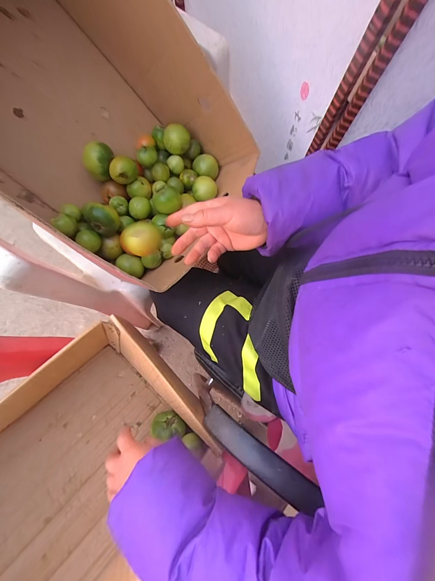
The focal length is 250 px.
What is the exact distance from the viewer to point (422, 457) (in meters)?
0.116

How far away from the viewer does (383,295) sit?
144 millimetres

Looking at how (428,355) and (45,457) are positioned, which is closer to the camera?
(428,355)

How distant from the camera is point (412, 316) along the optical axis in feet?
0.422

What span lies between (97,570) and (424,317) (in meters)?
0.583

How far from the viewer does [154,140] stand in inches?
21.28

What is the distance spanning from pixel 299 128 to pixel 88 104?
1.424 ft

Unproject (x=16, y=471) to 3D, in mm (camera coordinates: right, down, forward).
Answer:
(-338, 304, 426)

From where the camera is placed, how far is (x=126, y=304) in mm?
699

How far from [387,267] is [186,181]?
1.541 feet

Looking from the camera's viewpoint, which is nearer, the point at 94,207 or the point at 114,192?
the point at 94,207

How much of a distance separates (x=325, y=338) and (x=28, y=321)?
3.805 feet

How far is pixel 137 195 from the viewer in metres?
0.506

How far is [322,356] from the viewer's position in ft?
0.555

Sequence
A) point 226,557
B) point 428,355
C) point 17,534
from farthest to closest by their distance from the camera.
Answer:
point 17,534 → point 226,557 → point 428,355

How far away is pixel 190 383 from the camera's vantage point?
0.925 metres

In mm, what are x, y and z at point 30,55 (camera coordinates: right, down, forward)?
(-321, -403, 436)

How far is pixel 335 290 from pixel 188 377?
839mm

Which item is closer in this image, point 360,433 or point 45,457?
point 360,433

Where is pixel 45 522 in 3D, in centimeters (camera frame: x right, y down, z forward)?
(-28.0, 37.7, 41.2)

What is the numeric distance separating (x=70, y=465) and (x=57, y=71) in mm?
709

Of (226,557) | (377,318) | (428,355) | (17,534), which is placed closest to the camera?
(428,355)

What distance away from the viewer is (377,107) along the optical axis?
0.398m
